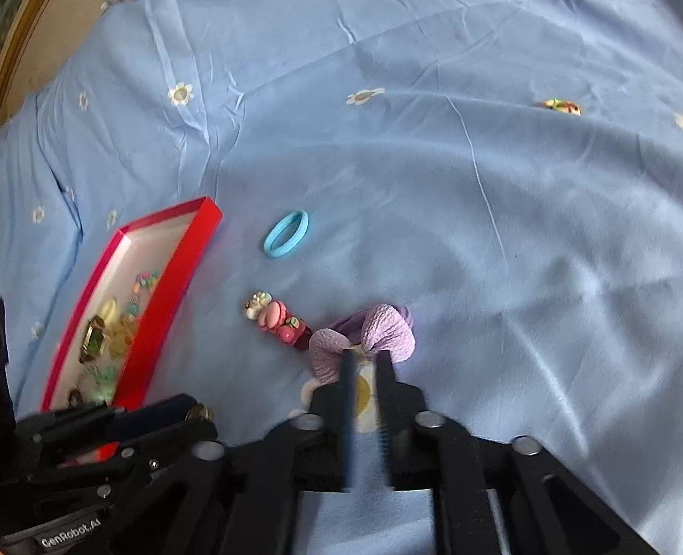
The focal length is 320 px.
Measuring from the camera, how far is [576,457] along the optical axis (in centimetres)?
7.4

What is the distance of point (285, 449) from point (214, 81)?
0.52 meters

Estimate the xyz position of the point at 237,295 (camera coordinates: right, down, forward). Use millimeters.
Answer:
(-74, 13, 218)

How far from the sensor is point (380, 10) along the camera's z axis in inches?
12.04

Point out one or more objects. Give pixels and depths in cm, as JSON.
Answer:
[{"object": "purple bow", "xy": [362, 338], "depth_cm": 13.1}]

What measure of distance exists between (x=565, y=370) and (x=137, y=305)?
33.9 centimetres

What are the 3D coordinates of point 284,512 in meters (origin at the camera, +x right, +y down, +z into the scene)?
(-0.012, 0.045, 0.049)

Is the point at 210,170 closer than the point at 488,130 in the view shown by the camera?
No

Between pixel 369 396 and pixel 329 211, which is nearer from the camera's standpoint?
pixel 369 396

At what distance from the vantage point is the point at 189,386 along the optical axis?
183 millimetres

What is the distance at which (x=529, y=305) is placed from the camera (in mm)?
120

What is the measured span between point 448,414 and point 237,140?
42.4 cm

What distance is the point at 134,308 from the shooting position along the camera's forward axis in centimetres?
27.1

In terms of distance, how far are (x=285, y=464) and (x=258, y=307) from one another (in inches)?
5.42

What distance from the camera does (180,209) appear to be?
308 millimetres

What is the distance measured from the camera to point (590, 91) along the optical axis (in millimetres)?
173

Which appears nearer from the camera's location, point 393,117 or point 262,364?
point 262,364

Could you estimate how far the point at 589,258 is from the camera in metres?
0.11
